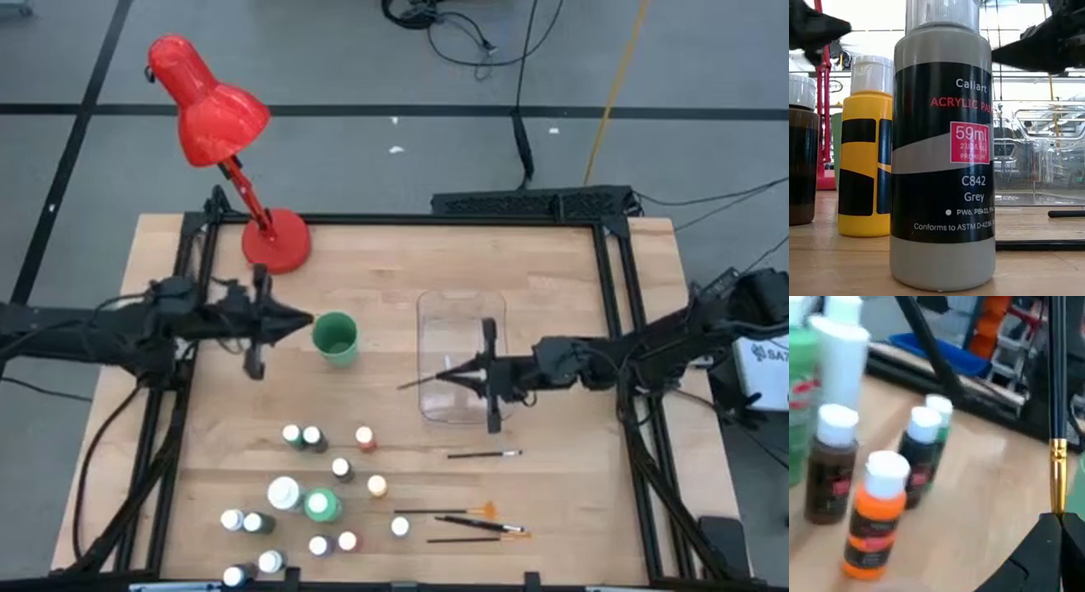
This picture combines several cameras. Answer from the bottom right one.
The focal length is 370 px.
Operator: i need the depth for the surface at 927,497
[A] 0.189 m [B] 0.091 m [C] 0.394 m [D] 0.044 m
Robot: C
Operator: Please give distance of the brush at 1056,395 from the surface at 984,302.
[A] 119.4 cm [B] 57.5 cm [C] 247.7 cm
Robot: C
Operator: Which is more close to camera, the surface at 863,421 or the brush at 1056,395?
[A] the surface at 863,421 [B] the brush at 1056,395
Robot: B
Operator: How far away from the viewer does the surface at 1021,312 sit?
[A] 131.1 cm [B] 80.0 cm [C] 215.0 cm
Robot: C
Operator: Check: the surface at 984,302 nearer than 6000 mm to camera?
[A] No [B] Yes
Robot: B
